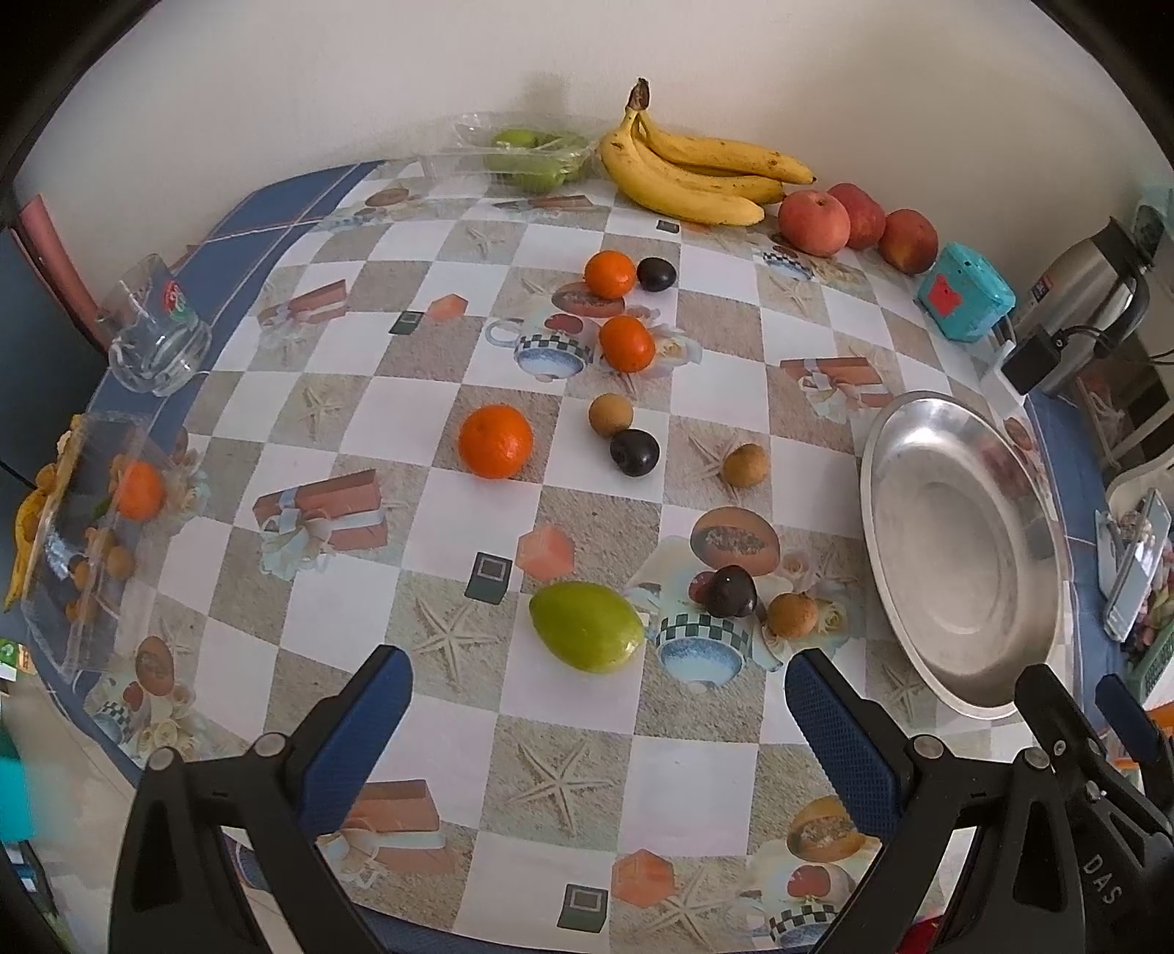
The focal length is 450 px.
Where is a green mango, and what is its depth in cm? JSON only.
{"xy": [585, 626], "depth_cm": 19.1}
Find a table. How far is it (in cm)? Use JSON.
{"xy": [698, 764], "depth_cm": 19.7}
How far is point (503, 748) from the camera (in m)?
0.195
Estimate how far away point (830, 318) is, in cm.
32.0
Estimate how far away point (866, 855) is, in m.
0.166
